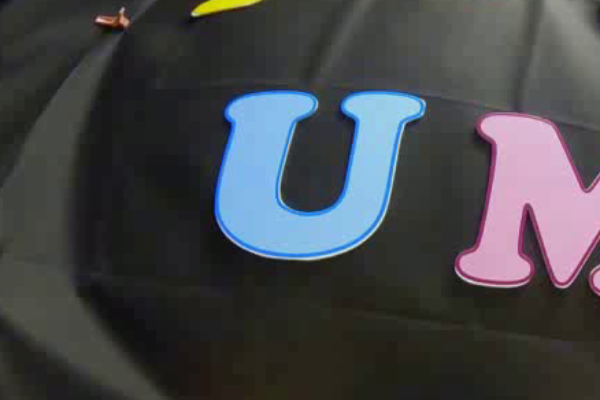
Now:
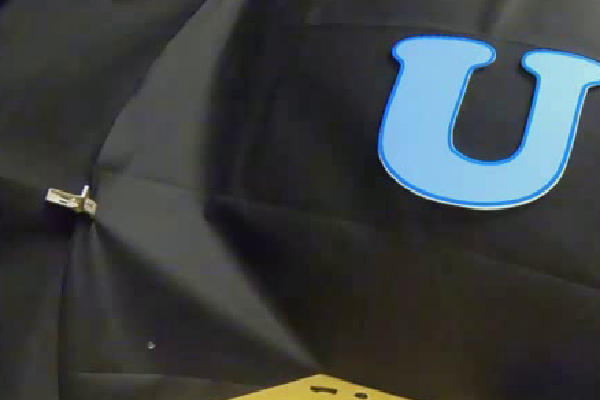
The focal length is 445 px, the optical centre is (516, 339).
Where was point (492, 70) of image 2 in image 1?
[314, 119]
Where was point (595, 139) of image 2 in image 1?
[416, 173]
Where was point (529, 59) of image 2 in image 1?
[348, 103]
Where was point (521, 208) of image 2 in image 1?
[349, 253]
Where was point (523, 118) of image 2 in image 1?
[345, 164]
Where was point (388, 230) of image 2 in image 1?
[233, 289]
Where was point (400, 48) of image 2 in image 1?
[232, 108]
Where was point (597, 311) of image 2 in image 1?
[440, 342]
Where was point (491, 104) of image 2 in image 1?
[314, 154]
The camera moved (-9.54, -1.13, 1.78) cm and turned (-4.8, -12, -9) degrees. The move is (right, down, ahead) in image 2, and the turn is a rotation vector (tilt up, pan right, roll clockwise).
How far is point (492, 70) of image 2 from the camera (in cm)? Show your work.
In image 1: (314, 119)
Lens distortion: too large to triangulate
Estimated depth ~ 58.3 cm
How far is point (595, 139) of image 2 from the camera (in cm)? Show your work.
In image 1: (416, 173)
Lens distortion: too large to triangulate
Estimated depth ~ 61.9 cm
